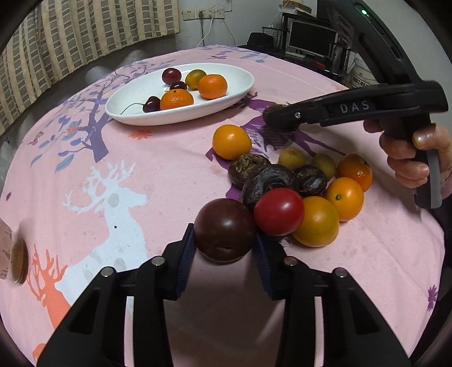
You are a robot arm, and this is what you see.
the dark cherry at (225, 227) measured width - 3.8 cm
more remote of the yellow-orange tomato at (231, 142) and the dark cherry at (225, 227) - the yellow-orange tomato
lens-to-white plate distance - 29.9 cm
